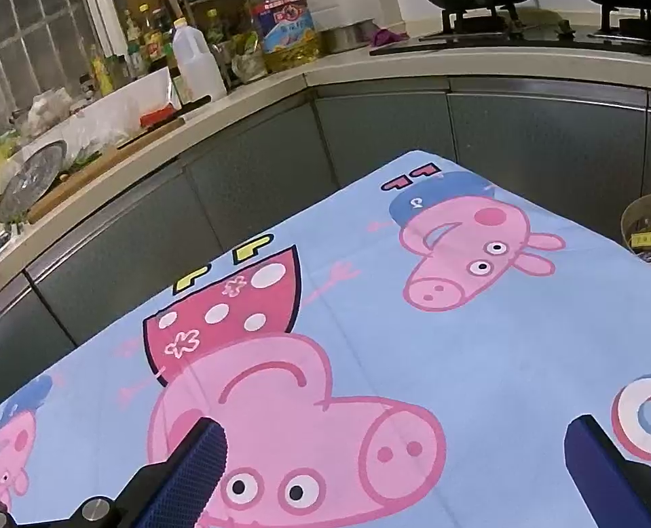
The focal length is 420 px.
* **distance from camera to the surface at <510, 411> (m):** 0.25
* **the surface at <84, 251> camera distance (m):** 0.70
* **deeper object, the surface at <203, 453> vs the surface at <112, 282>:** surface at <112, 282>
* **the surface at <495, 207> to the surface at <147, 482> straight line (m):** 0.43
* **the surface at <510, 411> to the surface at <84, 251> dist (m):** 0.76
